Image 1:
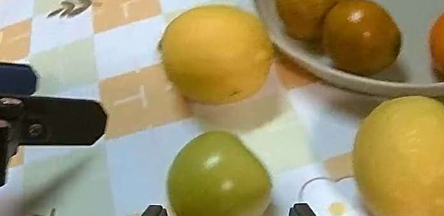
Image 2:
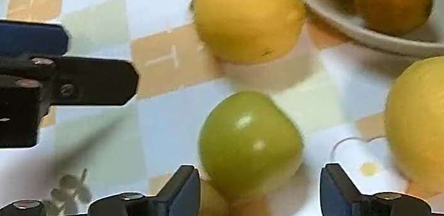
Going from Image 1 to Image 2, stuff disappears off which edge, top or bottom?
top
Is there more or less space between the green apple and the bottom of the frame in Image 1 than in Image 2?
less
